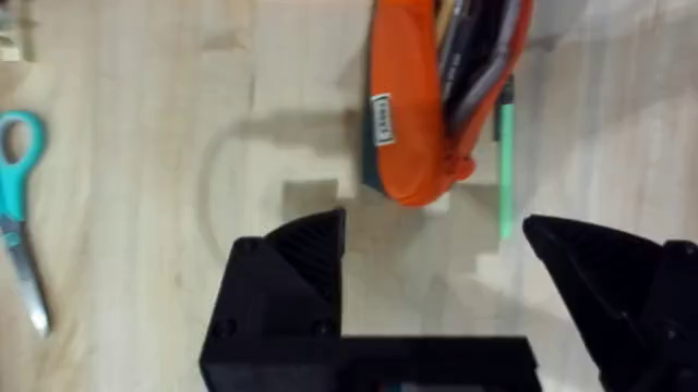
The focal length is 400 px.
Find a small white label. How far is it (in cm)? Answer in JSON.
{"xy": [384, 137], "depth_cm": 30.4}
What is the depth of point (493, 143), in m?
0.342
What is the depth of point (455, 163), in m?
0.283
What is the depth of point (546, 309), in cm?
35.1
